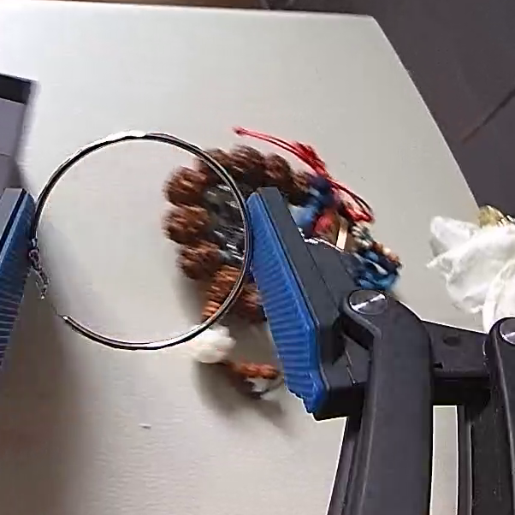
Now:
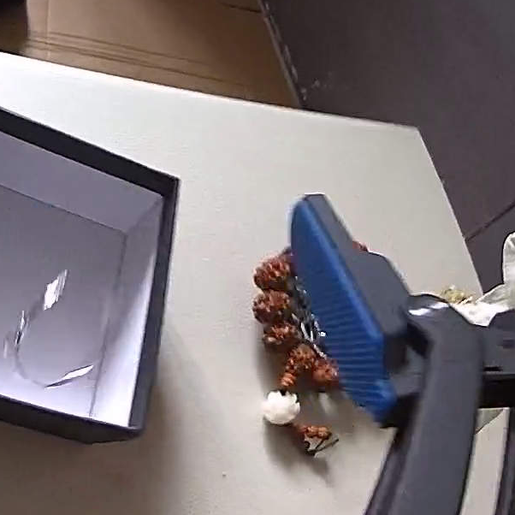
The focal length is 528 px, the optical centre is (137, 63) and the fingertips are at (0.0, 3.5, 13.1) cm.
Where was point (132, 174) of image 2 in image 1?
out of view
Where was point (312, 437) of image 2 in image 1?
[255, 377]
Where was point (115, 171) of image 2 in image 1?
out of view
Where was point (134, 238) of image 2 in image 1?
[13, 159]
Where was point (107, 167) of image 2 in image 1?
out of view
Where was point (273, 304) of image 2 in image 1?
[185, 220]
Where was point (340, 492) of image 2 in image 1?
[301, 441]
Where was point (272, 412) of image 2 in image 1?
[197, 350]
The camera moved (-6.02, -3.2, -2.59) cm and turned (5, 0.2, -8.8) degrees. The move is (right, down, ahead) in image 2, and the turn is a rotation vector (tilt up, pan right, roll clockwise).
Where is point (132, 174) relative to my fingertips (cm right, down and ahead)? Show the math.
Match in image 1: out of view, so can't triangulate
Depth by eye ≈ 22.5 cm
Right of the camera = (x - centre x) * depth / focal length = (132 - 137) * 22.5 / 528 = -0.2 cm
Down from the camera = (y - centre y) * depth / focal length = (174 - 63) * 22.5 / 528 = 4.7 cm
From the fingertips = (right, down, depth) - fingertips = (-0.2, 4.7, 22.5) - (0.0, 3.5, 13.1) = (-0.2, 1.2, 9.4) cm
Between the fingers? no
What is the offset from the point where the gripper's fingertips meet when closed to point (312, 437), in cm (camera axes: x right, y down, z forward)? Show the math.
Match in image 1: (255, 377)
Lens distortion: too large to triangulate
Depth by eye ≈ 20.4 cm
Right of the camera ≈ 8.7 cm
Down from the camera ≈ 18.7 cm
From the fingertips = (right, down, depth) - fingertips = (8.7, 18.7, 20.4) - (0.0, 3.5, 13.1) = (8.7, 15.2, 7.3) cm
Between the fingers? no
